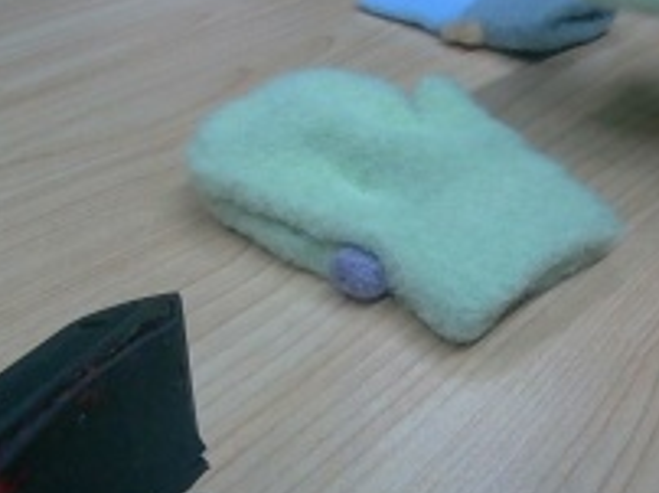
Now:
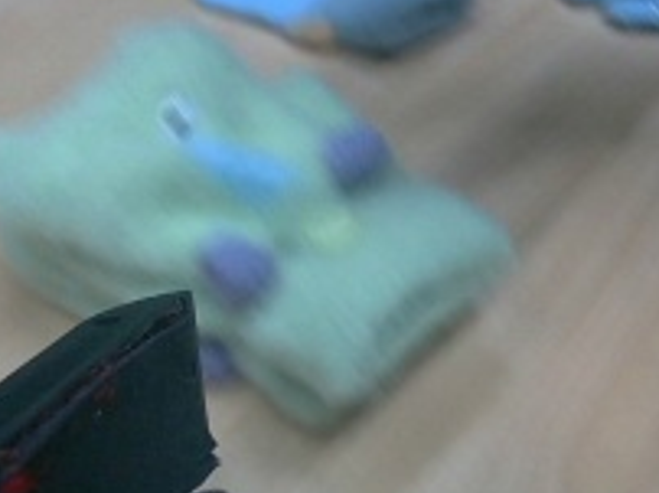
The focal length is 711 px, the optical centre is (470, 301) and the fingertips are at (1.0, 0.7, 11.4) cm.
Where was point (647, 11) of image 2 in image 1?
out of view
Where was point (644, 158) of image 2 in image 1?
out of view
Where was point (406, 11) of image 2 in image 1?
[552, 25]
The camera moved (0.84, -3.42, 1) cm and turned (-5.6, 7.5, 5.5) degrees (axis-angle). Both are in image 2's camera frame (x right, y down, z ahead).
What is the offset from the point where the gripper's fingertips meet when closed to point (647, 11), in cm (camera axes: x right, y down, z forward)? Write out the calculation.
Match in image 1: out of view, so can't triangulate
Estimated depth ≈ 28.9 cm
Right of the camera ≈ 7.3 cm
Down from the camera ≈ -11.9 cm
Offset = (right, down, depth) - fingertips = (7.3, -11.9, 28.9) - (1.0, 0.7, 11.4) = (6.3, -12.6, 17.5) cm
Between the fingers? no
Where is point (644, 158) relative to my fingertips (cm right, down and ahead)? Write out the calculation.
Match in image 1: out of view, so can't triangulate
Estimated depth ≈ 23.3 cm
Right of the camera = (x - centre x) * depth / focal length = (644 - 470) * 23.3 / 711 = 5.7 cm
Down from the camera = (y - centre y) * depth / focal length = (158 - 301) * 23.3 / 711 = -4.7 cm
Offset = (right, down, depth) - fingertips = (5.7, -4.7, 23.3) - (1.0, 0.7, 11.4) = (4.7, -5.4, 11.9) cm
Between the fingers? no
